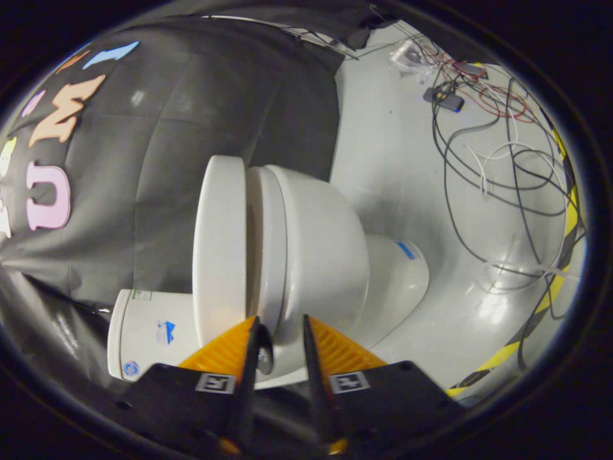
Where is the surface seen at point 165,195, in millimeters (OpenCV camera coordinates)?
(-448, -132, 553)

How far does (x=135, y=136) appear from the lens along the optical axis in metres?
0.428

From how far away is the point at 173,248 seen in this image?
2.042 feet

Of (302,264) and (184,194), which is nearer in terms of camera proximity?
(302,264)

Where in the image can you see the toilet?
[313,255]

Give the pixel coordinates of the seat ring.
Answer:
(267, 250)

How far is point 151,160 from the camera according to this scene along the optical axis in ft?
1.607

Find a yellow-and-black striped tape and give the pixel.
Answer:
(557, 280)

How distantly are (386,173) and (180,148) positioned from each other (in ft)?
2.073

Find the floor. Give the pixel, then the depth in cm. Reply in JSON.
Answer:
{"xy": [396, 159], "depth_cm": 53.0}

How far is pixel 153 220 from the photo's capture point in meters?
0.560

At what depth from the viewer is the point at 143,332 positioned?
0.323 meters

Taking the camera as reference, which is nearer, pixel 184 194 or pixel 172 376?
pixel 172 376

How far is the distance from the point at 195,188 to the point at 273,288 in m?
0.592

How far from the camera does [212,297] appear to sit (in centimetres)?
12.0

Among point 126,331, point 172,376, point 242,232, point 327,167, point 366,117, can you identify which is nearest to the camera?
point 172,376

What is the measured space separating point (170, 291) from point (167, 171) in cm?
52.0

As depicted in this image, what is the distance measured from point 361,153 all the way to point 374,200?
8.09 inches

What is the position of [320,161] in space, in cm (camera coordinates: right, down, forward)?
(5.6, -29.6, 75.0)

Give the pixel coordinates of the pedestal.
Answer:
(399,275)

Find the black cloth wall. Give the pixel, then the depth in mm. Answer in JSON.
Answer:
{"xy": [231, 108], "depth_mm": 540}

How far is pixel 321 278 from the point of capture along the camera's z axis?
6.10 inches

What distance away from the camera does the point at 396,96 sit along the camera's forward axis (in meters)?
0.497
